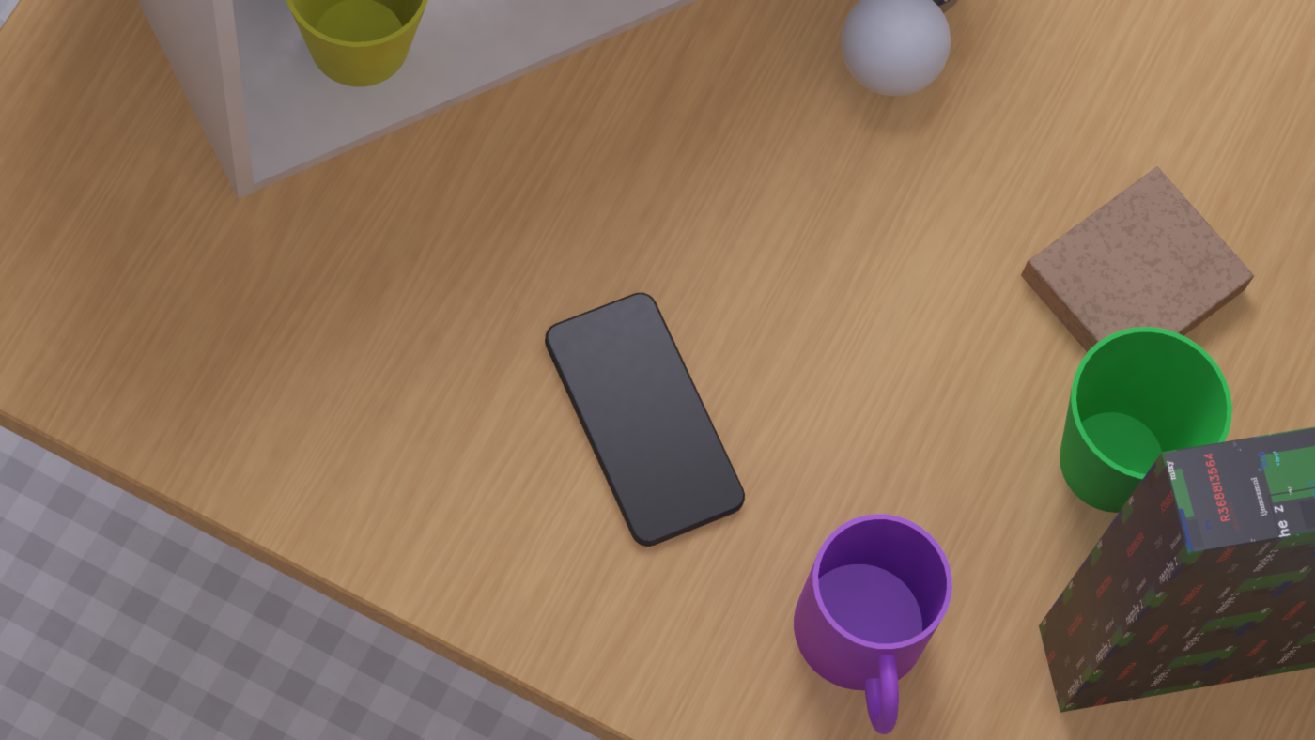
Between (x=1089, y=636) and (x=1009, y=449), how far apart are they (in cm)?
17.7

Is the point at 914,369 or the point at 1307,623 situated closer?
the point at 1307,623

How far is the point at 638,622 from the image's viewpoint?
1.776 metres

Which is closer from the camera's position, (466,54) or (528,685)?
(528,685)

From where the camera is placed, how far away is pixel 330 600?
2.702m

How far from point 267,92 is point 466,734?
0.943 m

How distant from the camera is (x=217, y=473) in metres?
1.788

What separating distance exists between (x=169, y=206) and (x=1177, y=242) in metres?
0.605

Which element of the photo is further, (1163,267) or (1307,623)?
(1163,267)

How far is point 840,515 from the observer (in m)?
1.808

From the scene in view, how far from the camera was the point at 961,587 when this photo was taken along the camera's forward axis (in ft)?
5.900

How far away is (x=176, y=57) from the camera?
183.7 cm

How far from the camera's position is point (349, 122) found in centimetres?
186.0

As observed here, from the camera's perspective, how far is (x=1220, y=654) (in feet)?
5.613

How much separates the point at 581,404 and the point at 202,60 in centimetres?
29.7

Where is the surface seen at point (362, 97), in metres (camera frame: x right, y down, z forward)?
(-0.179, -0.165, 1.866)

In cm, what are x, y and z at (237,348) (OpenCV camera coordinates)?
(-24.7, -1.2, 181.6)

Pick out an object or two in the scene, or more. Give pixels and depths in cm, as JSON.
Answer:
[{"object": "phone", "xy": [644, 419], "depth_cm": 181.1}, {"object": "cup", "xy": [1138, 411], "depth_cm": 183.1}]
